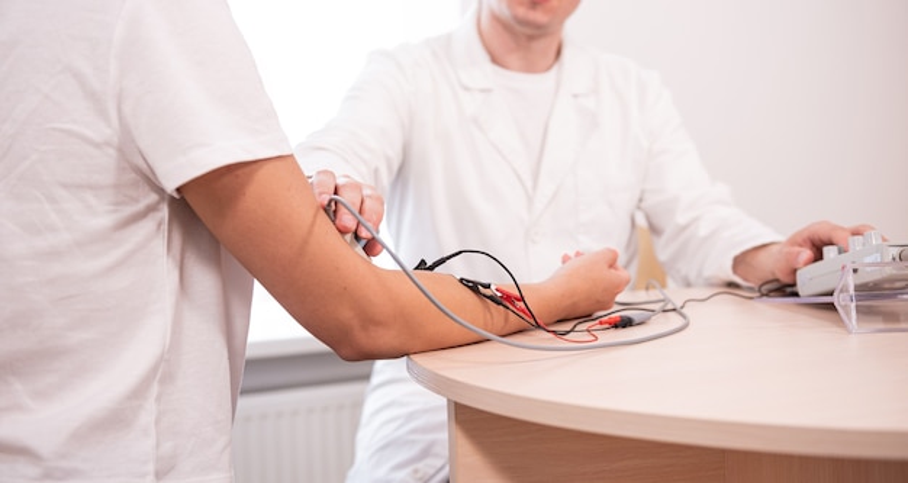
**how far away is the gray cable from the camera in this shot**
4.6 feet

